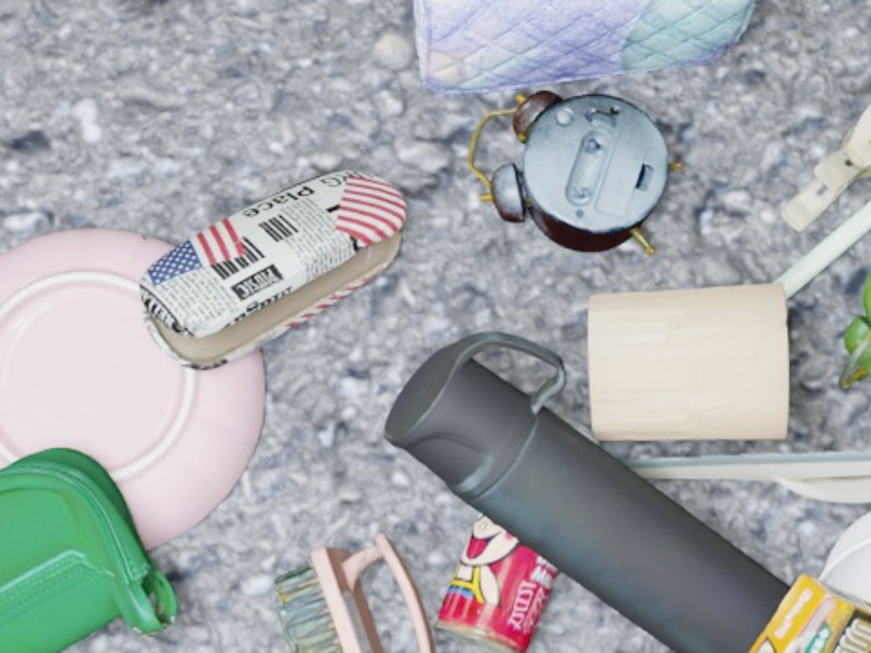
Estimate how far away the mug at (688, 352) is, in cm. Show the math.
Opposite edges: (587, 361), (789, 361)
Real span ≈ 11.1 cm
Apparent span = 789 − 587 = 202 px
Focal length ≈ 1670 px
Distance = focal length × real span / apparent span = 1670 × 11.1 / 202 = 91.8 cm
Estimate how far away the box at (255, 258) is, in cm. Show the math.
Opposite edges: (152, 332), (401, 192)
Real span ≈ 15.6 cm
Apparent span = √((401 − 152)² + (332 − 192)²) = 286 px
Distance = focal length × real span / apparent span = 1670 × 15.6 / 286 = 91.1 cm
